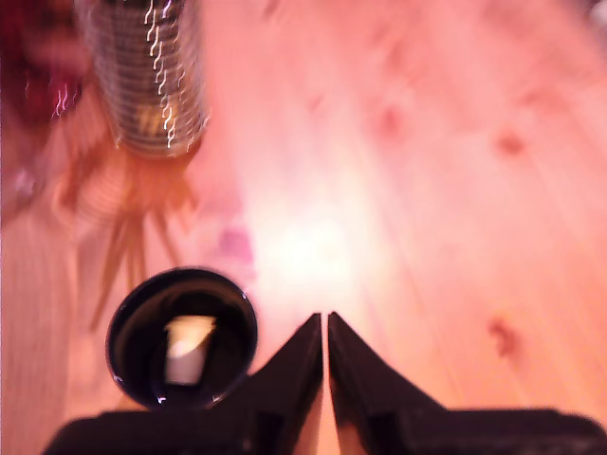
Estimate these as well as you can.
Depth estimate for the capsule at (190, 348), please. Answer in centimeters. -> 27.0
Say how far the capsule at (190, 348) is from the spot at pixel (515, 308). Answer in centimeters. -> 25.0
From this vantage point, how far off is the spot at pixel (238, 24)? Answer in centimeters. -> 44.4
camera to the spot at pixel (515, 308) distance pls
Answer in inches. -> 13.5
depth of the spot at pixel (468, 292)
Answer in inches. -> 13.4
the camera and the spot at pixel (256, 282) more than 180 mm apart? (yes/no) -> yes
